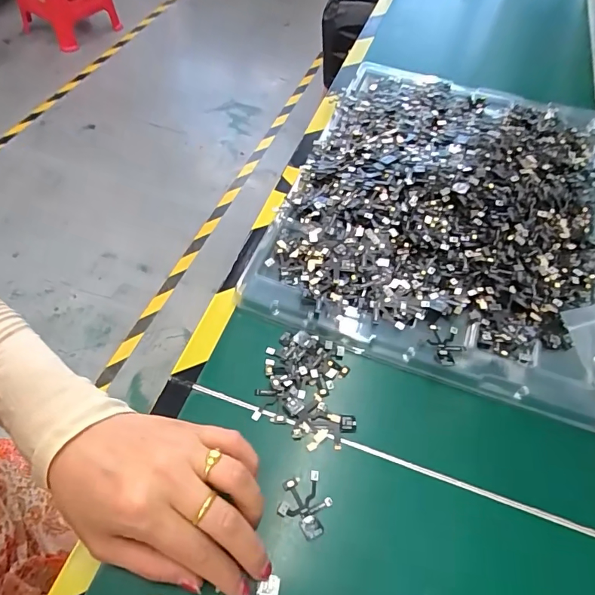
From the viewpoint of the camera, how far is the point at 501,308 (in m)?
0.338

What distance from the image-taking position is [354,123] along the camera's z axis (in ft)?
1.532

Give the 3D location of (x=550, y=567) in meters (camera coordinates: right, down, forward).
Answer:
(0.142, 0.152, 0.245)

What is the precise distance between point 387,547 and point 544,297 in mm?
219

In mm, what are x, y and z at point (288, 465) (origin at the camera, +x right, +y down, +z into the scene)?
(-6, 106, 267)

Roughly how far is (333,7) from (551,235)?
3.134 feet

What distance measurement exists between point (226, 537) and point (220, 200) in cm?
146.5

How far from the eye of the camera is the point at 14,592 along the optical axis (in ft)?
1.072

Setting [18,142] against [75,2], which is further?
[75,2]

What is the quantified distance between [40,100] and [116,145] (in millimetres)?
471

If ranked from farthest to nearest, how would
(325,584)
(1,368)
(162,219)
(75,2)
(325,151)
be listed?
1. (75,2)
2. (162,219)
3. (325,151)
4. (1,368)
5. (325,584)

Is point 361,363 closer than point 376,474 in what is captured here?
No

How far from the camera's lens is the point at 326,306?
0.324 meters

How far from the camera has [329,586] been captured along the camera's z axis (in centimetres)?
23.3

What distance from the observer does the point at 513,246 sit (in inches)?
14.25

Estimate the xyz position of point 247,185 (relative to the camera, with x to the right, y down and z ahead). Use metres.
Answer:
(-0.190, -0.415, 1.635)

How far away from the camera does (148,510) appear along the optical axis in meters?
0.200

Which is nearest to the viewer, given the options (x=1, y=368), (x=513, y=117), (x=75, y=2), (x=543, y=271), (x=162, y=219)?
(x=1, y=368)

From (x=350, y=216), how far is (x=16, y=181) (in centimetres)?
166.0

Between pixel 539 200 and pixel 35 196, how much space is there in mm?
1673

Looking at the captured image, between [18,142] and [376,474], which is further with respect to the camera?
[18,142]

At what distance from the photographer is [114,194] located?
159.6 cm

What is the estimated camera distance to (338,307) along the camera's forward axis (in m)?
0.326
